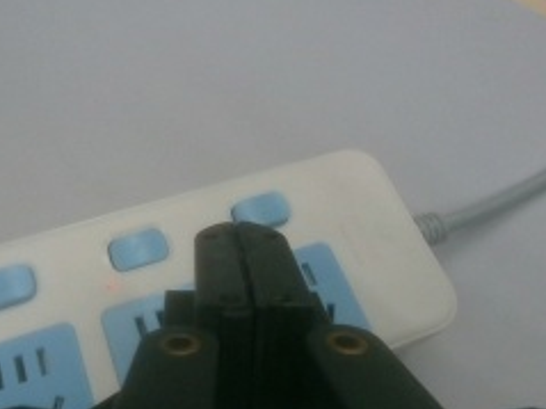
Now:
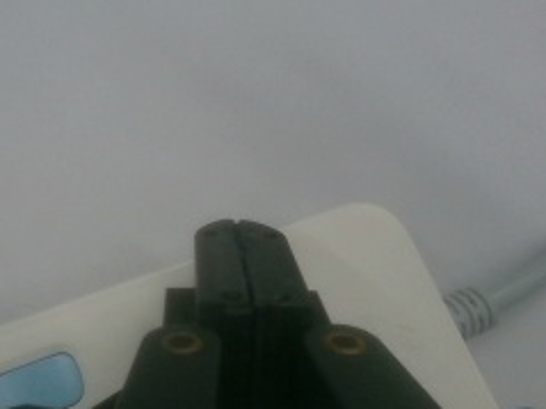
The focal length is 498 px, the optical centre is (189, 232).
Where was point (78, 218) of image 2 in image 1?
[150, 171]
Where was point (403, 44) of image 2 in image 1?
[382, 65]
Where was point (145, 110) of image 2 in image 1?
[196, 103]
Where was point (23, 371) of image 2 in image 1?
[129, 239]
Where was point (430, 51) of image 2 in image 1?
[402, 70]
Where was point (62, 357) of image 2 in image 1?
[154, 231]
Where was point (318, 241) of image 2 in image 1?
[322, 171]
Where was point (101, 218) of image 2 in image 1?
[167, 171]
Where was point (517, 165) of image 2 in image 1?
[468, 147]
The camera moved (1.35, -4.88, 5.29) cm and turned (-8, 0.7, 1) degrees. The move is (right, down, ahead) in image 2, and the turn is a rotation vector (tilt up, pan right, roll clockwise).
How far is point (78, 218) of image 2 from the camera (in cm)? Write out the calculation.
In image 1: (150, 171)
Lens distortion: small
Without the rotation = (150, 171) rotated by (8, -0.7, -1) degrees = (141, 99)
Disparity in y = 99 - 218 = -119 px
Pixels from centre = 99 - 232 = -133 px
Depth = (focal length * move down - pixels from centre * move ahead) / disparity = (498 * (-4.88) - (-133) * 5.29) / (-119) = (-2430.24 - (-703.57)) / (-119) = -1726.67 / (-119) = 14.5 cm
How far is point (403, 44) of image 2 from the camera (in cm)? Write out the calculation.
In image 1: (382, 65)
Lens distortion: small
Without the rotation = (382, 65) rotated by (8, -0.7, -1) degrees = (383, -19)
Disparity in y = -19 - 44 = -63 px
Pixels from centre = -19 - 232 = -251 px
Depth = (focal length * move down - pixels from centre * move ahead) / disparity = (498 * (-4.88) - (-251) * 5.29) / (-63) = (-2430.24 - (-1327.79)) / (-63) = -1102.45 / (-63) = 17.5 cm
